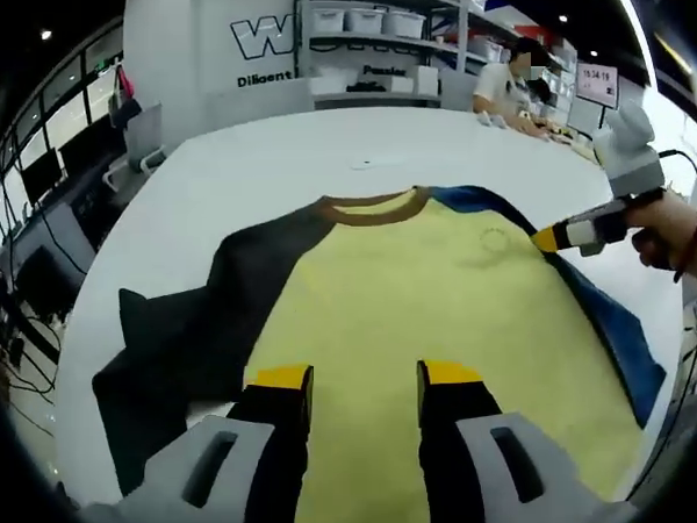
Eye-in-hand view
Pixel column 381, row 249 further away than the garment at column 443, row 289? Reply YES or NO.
YES
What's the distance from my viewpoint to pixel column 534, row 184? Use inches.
14.4 in
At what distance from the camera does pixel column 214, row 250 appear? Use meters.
0.238 m
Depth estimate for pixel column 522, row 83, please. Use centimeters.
85.3 cm
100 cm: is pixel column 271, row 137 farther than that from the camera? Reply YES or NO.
NO
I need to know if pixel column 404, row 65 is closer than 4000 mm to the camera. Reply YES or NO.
YES
